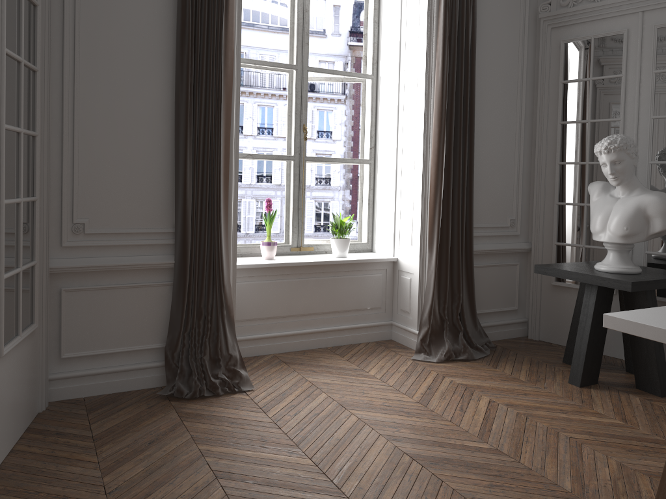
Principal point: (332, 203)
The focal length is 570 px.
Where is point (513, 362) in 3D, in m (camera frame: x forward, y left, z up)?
(4.25, -1.34, -1.18)

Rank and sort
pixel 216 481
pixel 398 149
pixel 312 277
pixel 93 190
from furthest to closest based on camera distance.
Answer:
1. pixel 398 149
2. pixel 312 277
3. pixel 93 190
4. pixel 216 481

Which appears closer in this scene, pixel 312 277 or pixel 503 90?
pixel 312 277

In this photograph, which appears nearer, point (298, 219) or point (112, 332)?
point (112, 332)

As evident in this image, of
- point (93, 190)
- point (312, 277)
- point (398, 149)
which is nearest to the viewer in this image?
point (93, 190)

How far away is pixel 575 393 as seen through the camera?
3.64 metres

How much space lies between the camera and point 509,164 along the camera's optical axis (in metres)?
4.87

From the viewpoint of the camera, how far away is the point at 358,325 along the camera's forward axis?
4.64m

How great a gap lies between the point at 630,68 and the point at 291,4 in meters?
2.70

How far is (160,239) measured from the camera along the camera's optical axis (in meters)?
3.56

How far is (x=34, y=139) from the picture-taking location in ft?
9.73

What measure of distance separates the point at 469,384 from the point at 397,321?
3.56ft

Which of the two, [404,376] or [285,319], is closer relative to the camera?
[404,376]

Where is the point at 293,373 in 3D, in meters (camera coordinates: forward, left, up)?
(3.87, 0.26, -1.15)

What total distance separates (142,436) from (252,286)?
1.51 metres

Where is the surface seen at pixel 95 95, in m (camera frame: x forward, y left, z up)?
(3.35, 1.39, 0.63)

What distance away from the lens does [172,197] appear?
358cm

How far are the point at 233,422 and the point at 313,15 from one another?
19.5 ft

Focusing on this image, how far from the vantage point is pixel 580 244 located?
4.63 m

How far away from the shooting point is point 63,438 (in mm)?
2827

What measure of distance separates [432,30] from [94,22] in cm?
242

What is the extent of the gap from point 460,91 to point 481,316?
1.87 meters

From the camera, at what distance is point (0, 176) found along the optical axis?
249cm
